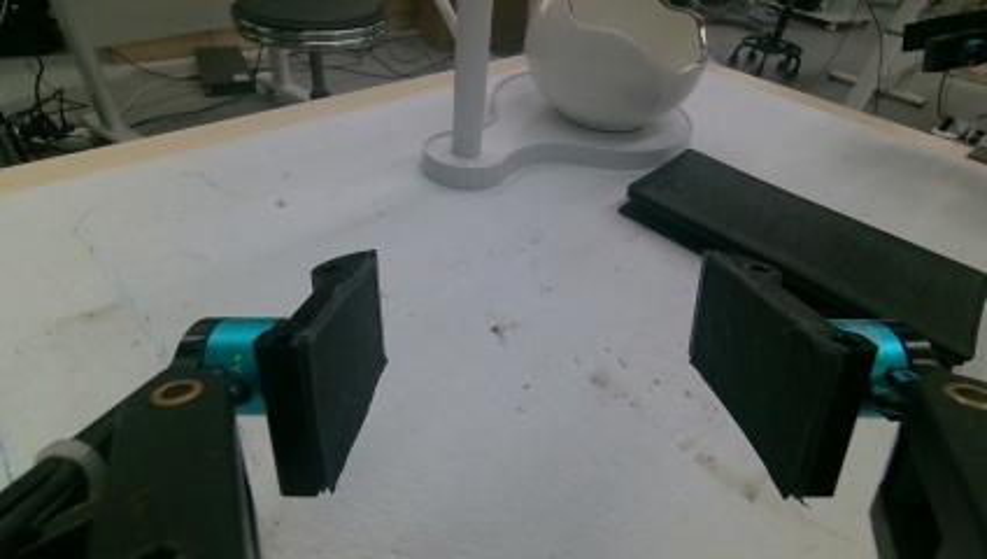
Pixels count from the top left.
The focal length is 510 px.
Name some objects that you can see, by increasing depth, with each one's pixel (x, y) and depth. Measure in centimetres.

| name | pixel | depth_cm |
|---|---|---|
| black rectangular case | [841, 266] | 27.6 |
| black floor box | [224, 71] | 192.4 |
| black office chair | [760, 47] | 276.7 |

